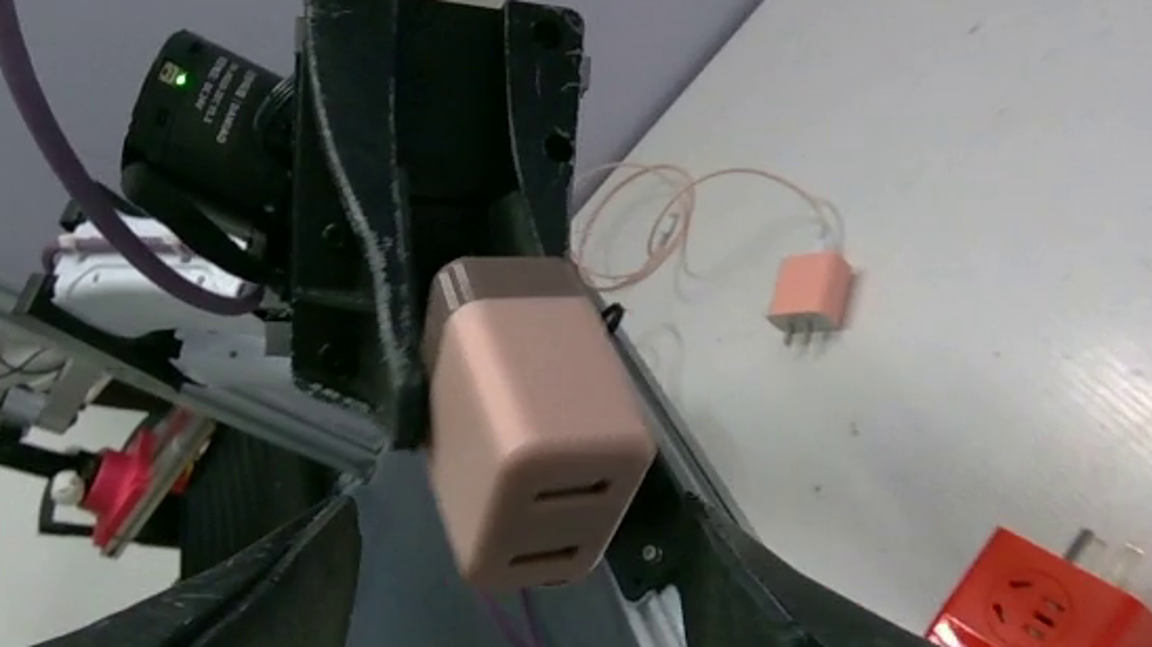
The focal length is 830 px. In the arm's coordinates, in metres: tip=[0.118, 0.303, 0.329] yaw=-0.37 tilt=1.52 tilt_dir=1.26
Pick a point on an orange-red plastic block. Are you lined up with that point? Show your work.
Orange-red plastic block: at (1024, 612)
Spot straight below the gripper: (515, 516)
Error right in the image ≈ 0.009 m
Error up in the image ≈ 0.053 m (as if seen from straight overhead; perspective puts the point's pixel below the landing spot)
Image right, in the arm's axes = (cos(yaw), sin(yaw)) = (cos(-0.37), sin(-0.37)) = (0.932, -0.362)
Image up, in the arm's axes = (-sin(yaw), cos(yaw)) = (0.362, 0.932)
Move = error right × image right + error up × image up = 0.009 × (0.932, -0.362) + 0.053 × (0.362, 0.932) = (0.028, 0.046) m
Target = tip + move = (0.118, 0.303) + (0.028, 0.046) = (0.146, 0.349) m
Length of the move = √(0.028² + 0.046²) = 0.054 m
Lined up (within 0.02 m)? 0.054 ≥ 0.02, so no
